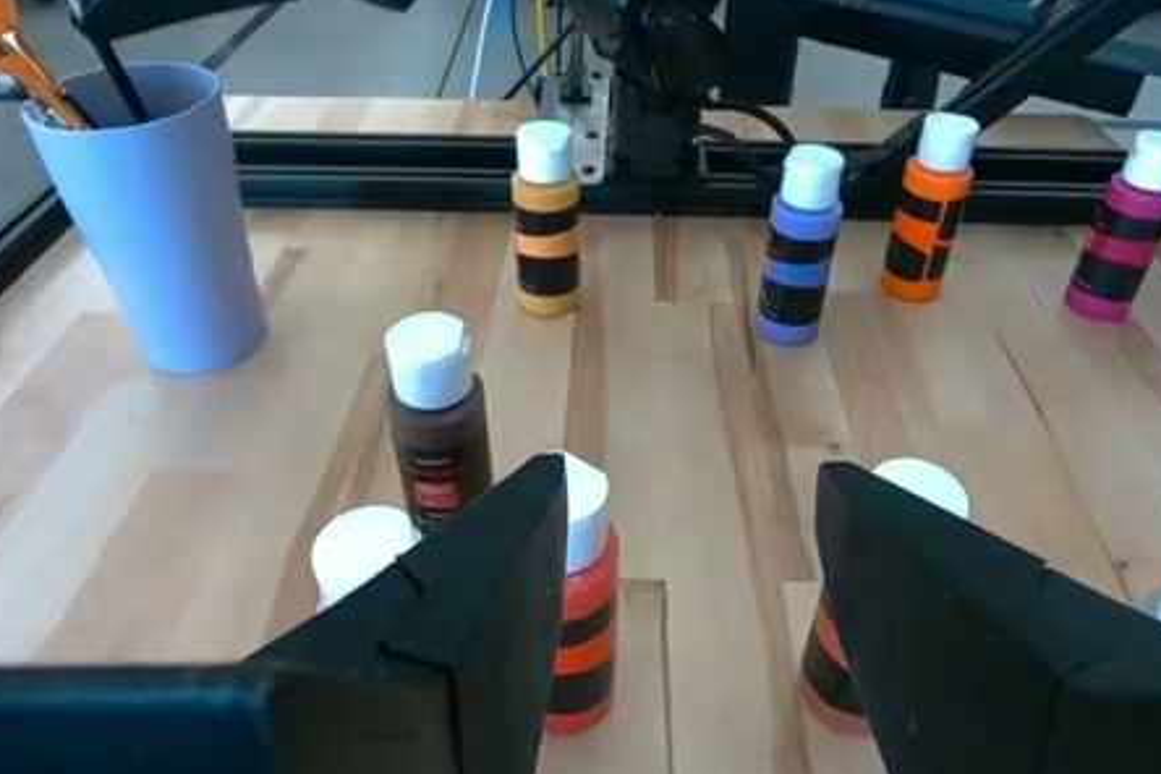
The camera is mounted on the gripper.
Estimate the actual length of the cup at <142, 176>. I need it in inches. Just the number.
=> 5.0
open gripper how much for the cup at <142, 176>? I need it in inches. Just the number.
=> 2.6
what is distance of the cup at <142, 176> to the camera
I need it in inches. Just the number.
=> 13.3
